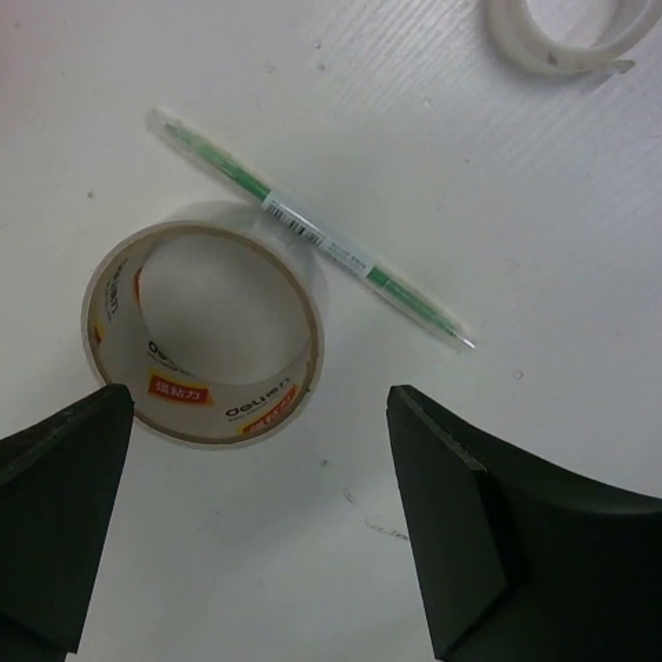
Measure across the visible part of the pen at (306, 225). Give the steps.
Physical size ≈ 15.5 cm
Opposite edges: (152, 113), (473, 346)
Apparent size = √((473 - 152)² + (346 - 113)²) = 397 px
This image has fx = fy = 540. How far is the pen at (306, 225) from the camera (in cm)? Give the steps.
Depth = focal length × physical size / apparent size = 540 × 15.5 / 397 = 21.1 cm
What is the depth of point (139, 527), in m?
0.272
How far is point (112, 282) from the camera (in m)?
0.189
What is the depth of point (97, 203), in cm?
21.4
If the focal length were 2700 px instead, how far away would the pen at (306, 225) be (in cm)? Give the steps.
Depth = focal length × physical size / apparent size = 2700 × 15.5 / 397 = 105.4 cm
